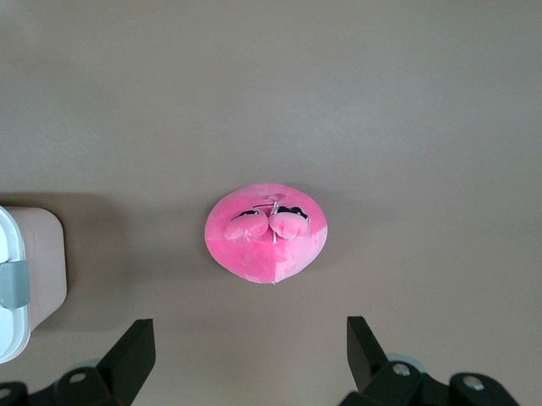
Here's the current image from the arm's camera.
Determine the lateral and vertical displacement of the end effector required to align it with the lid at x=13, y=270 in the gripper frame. left: 34.1 cm, down: 6.3 cm
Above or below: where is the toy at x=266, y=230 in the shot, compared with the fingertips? above
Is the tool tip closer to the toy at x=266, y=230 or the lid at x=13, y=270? the toy
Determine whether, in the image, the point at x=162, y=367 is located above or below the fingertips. below
